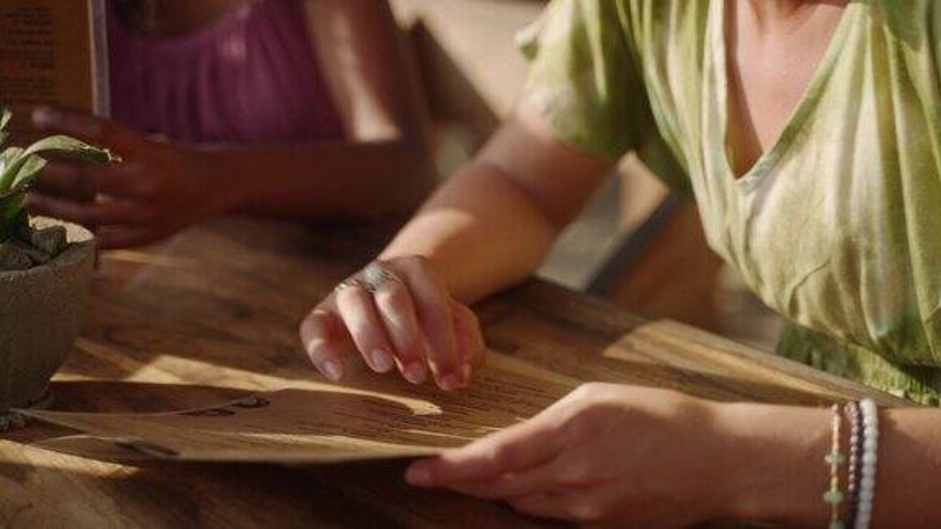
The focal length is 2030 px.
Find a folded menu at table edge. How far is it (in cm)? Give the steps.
Location: (321, 418)
Endpoints: (36, 443), (575, 384)
Size in pixels = √((575 − 36)² + (443 − 384)²) = 542 px
Actual size ≈ 27.0 cm
Distance = focal length × actual size ÷ size in pixels = 2030 × 27.0 ÷ 542 = 101.1 cm
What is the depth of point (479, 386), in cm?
108.1
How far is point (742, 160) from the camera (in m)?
1.129
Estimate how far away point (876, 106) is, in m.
1.048
